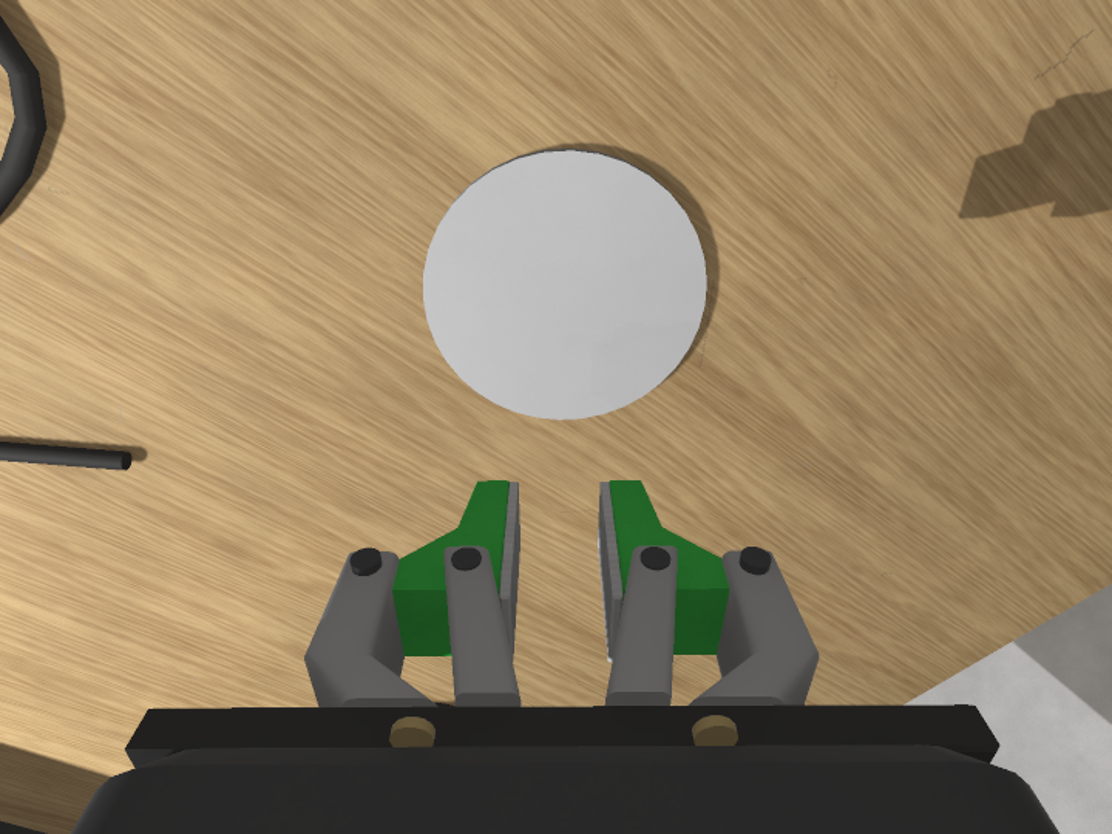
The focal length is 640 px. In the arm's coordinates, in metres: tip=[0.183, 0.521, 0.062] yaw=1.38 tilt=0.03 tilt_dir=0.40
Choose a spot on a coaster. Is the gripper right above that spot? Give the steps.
Coaster: at (564, 284)
Spot straight below the gripper: (551, 305)
Error right in the picture ≈ 0.004 m
Error up in the picture ≈ 0.007 m
Picture right, in the arm's axes = (cos(yaw), sin(yaw)) = (cos(1.38), sin(1.38)) = (0.190, 0.982)
Picture up, in the arm's axes = (-sin(yaw), cos(yaw)) = (-0.982, 0.190)
Move = error right * picture right + error up * picture up = 0.004 * (0.190, 0.982) + 0.007 * (-0.982, 0.190) = (-0.006, 0.005) m
Target = tip + move = (0.183, 0.521) + (-0.006, 0.005) = (0.177, 0.526) m
Distance to move = sqrt((-0.006)^2 + 0.005^2) = 0.008 m
Lined up (within 0.02 m)? 0.008 < 0.02, so yes
